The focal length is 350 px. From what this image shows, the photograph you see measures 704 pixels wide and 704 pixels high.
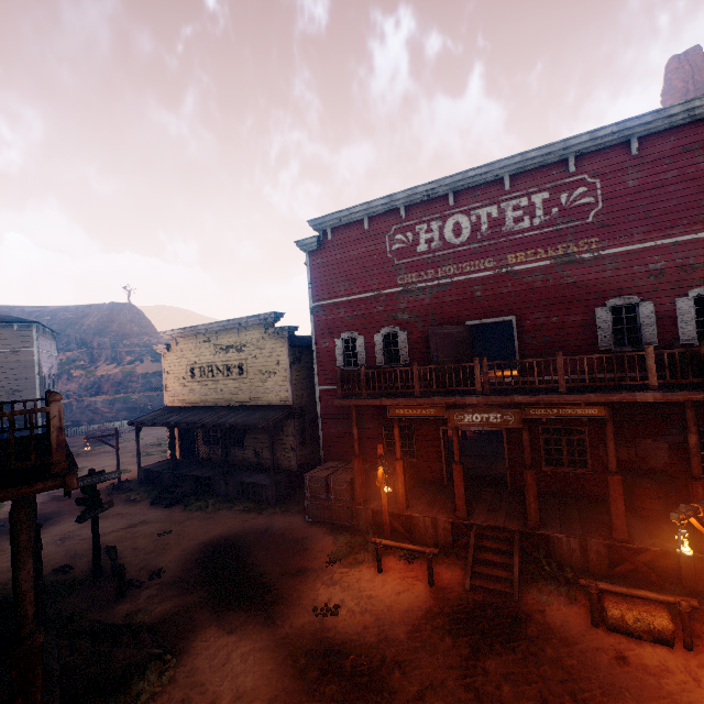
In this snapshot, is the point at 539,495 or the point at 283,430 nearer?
the point at 539,495

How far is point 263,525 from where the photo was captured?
45.4 ft

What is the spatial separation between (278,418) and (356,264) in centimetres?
788

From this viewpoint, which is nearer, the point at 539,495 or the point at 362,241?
the point at 539,495

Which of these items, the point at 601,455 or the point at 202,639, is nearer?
the point at 202,639

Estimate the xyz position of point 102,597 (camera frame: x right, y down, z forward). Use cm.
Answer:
(-707, 698, 999)

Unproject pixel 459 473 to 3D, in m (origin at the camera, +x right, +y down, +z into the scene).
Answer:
(3.35, 3.80, 11.01)

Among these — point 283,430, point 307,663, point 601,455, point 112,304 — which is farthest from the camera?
point 112,304

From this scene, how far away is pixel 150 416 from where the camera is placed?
66.9 ft

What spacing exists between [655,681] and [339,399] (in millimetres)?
9492

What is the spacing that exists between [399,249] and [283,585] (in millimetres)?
12592

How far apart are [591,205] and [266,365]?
15032mm

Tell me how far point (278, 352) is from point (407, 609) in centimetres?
1225

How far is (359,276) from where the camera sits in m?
15.7

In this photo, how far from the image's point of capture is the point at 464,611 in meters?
8.39

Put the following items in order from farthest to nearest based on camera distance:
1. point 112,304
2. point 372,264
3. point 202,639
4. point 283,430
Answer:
1. point 112,304
2. point 283,430
3. point 372,264
4. point 202,639

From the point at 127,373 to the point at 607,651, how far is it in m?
58.3

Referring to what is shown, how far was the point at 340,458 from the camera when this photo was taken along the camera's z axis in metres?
16.3

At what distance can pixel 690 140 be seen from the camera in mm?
10430

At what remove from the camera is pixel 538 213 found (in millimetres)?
12344

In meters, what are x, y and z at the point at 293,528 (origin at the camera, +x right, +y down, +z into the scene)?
(-2.23, 6.70, 13.35)

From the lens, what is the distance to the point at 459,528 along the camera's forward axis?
11.0 meters

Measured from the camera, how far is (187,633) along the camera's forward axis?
8.38 m
